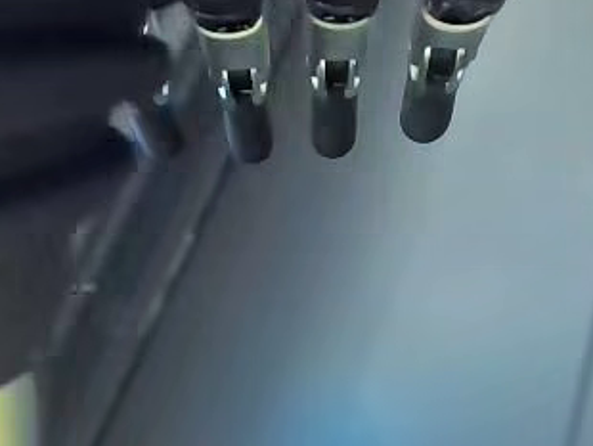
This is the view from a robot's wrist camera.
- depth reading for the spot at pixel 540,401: 0.321 m
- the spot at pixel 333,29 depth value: 0.128 m
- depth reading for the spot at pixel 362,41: 0.135 m
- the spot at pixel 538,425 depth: 0.315 m
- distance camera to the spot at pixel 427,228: 0.394 m
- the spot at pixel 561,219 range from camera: 0.363 m
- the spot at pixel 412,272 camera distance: 0.384 m
